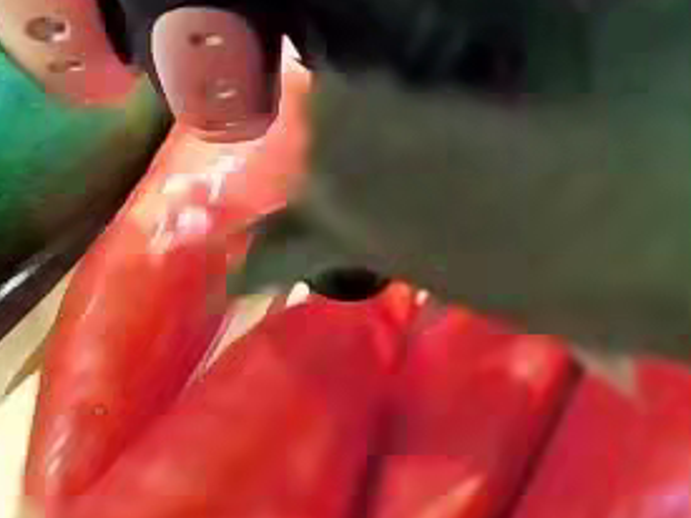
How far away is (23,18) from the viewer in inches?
3.92

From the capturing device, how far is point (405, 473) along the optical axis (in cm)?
9.4

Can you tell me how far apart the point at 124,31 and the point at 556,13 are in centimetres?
6.6

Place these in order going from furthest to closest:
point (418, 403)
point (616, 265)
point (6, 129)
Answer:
point (6, 129) > point (418, 403) > point (616, 265)

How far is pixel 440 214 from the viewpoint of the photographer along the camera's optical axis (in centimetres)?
8.8

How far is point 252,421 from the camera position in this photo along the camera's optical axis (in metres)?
0.10

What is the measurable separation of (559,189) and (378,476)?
0.04 meters

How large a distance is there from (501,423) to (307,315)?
1.16 inches

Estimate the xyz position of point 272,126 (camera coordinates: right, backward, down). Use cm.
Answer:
(-1.1, -11.1, -1.9)

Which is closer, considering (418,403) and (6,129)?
(418,403)

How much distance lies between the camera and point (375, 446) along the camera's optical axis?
0.10 metres

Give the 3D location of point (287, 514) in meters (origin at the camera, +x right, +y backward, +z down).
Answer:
(-0.006, -0.088, 0.027)

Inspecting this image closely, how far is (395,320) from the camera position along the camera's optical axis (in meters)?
0.12

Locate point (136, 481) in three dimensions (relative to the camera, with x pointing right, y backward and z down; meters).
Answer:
(-0.023, -0.092, 0.025)

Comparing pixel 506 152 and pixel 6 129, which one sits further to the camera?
pixel 6 129

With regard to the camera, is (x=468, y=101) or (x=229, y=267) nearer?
(x=468, y=101)

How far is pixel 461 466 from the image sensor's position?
0.302 ft

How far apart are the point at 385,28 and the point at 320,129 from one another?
2.1cm

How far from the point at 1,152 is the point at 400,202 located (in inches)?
4.21

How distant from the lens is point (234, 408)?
98mm

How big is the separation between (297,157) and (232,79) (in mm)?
16

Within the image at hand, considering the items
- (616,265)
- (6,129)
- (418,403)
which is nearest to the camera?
(616,265)

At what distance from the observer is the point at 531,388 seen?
0.10 m
